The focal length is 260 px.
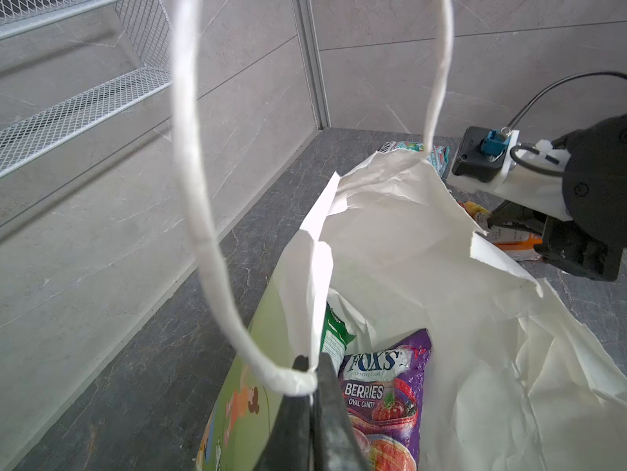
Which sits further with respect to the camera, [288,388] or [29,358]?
[29,358]

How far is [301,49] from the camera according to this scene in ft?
2.222

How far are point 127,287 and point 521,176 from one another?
21.81 inches

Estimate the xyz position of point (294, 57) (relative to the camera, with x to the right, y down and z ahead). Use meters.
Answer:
(-0.049, -0.434, 0.663)

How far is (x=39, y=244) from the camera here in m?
0.345

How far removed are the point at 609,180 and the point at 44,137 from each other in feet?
1.463

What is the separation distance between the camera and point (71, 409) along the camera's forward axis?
388mm

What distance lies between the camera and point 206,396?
35.8 centimetres

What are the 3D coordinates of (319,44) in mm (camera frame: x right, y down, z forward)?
(17, -475, 676)

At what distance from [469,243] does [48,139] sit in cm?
39.3

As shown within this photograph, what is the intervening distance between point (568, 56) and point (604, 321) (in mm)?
451

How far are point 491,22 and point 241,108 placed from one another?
1.713 feet

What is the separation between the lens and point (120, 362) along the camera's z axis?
1.370 ft

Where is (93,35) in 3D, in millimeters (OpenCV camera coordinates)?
(-292, -248, 336)

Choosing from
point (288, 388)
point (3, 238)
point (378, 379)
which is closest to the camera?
point (288, 388)

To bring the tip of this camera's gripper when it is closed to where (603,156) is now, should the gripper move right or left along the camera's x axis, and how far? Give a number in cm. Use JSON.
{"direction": "right", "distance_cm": 15.1}

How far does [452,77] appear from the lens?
0.582 m

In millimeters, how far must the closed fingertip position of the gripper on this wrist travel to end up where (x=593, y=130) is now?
184

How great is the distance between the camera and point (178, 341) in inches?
16.56

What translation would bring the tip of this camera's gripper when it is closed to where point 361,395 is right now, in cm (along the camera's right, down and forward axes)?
(4.7, 9.7, 16.4)

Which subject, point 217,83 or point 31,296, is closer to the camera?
point 31,296

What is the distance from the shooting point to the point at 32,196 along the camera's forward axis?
0.328 meters

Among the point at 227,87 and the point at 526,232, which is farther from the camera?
the point at 227,87

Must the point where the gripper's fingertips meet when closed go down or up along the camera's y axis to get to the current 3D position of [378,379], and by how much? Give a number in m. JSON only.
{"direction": "down", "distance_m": 0.084}

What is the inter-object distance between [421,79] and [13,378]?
0.884 metres

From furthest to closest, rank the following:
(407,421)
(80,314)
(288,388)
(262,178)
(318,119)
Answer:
(318,119) > (262,178) > (80,314) > (407,421) > (288,388)

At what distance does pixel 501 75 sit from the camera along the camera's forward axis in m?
0.538
